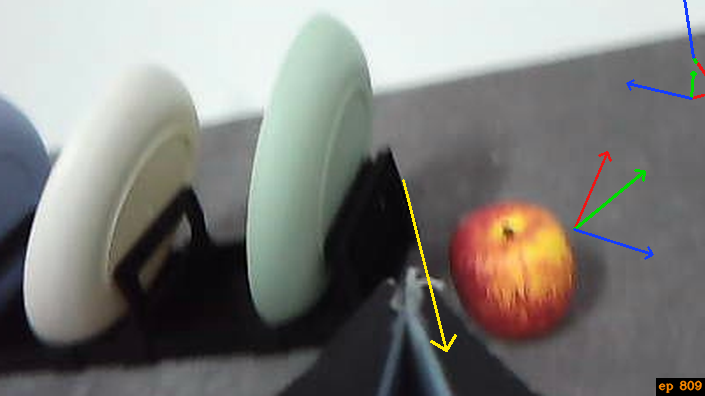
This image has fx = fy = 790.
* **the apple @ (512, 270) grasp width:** 6.9 cm.
